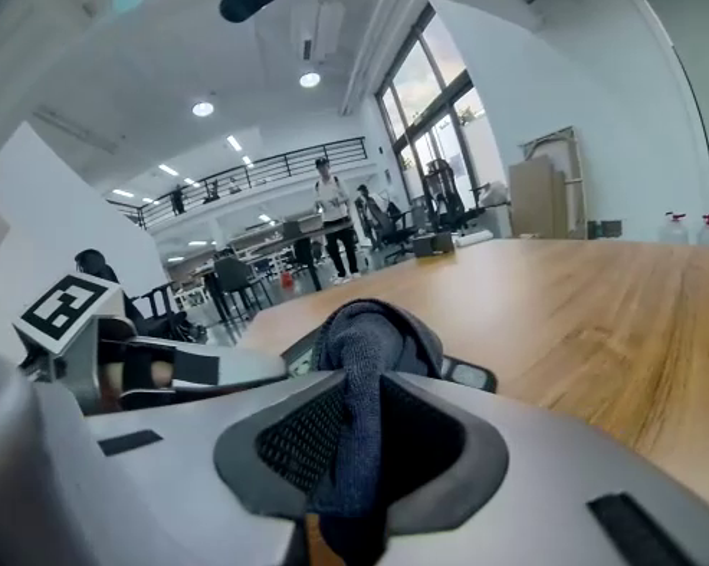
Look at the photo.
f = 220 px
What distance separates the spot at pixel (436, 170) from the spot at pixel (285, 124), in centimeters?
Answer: Around 507.3 cm.
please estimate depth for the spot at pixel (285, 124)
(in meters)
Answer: Around 4.984 m.
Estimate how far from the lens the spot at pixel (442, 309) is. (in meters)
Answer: Around 0.391 m.
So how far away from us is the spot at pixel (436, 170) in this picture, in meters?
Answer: Around 2.144 m.
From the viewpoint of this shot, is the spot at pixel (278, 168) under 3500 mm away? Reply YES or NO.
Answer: NO.
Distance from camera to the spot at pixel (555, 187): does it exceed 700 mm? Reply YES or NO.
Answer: YES.
